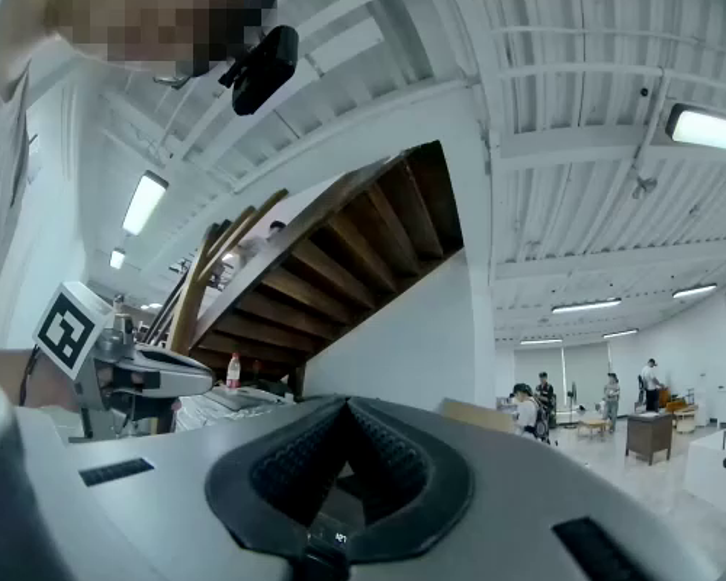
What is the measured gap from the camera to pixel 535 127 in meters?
0.896

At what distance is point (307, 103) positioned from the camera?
37.40 inches

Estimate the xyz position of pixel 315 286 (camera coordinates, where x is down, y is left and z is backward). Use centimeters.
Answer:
(-2.7, 36.1, -165.2)

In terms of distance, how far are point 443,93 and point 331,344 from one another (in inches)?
84.90

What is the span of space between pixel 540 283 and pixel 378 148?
2.853 meters

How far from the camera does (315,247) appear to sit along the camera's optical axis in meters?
1.369

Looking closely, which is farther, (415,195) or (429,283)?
(429,283)

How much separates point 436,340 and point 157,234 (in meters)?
3.414

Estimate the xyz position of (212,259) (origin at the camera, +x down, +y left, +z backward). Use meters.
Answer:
(-0.233, 1.122, -1.437)

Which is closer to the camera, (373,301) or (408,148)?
(408,148)

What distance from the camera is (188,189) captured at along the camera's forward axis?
58.41 inches

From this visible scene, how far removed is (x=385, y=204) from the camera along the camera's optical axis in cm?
130.9

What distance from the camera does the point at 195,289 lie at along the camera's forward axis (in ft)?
4.700

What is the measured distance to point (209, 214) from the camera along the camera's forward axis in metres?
1.626

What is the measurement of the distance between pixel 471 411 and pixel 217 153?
7.710 feet

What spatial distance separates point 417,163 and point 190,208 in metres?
2.052

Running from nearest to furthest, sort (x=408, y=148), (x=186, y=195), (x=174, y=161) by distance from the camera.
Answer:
(x=408, y=148), (x=174, y=161), (x=186, y=195)

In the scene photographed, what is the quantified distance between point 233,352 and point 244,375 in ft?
1.110

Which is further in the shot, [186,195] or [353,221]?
[186,195]

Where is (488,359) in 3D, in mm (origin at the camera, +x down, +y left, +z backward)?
(669, -1219, -1931)

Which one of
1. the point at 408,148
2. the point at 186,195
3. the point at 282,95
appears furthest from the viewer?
the point at 186,195

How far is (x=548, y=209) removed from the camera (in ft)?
4.759

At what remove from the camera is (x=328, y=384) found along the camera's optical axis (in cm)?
210.3
